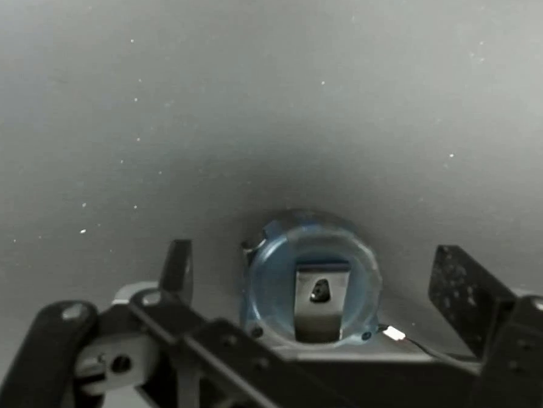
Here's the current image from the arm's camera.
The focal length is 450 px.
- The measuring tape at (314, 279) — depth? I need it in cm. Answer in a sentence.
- Relative to the camera, the measuring tape at (314, 279) sits at a depth of 18.7 cm.
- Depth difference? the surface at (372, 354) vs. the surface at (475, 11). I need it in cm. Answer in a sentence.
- The extra depth of the surface at (372, 354) over the surface at (475, 11) is 3.8 cm.
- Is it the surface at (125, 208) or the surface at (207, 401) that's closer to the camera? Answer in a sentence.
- Of the surface at (207, 401) and the surface at (125, 208), the one nearer the lens is the surface at (207, 401).
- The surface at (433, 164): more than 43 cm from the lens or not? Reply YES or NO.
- NO
